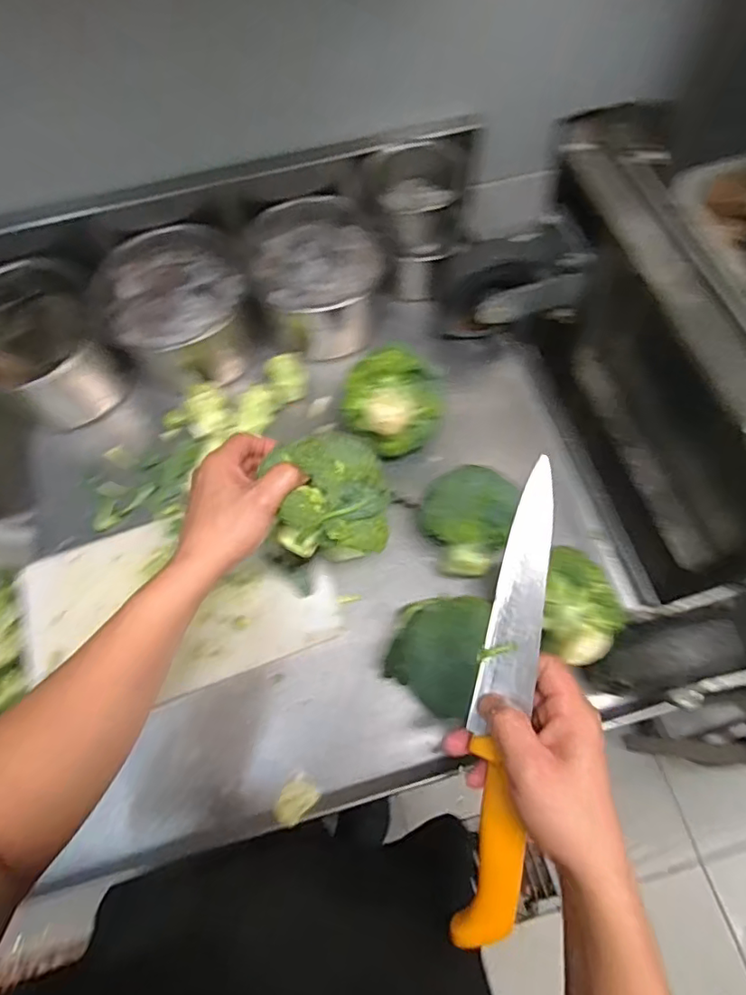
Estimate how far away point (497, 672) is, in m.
0.368
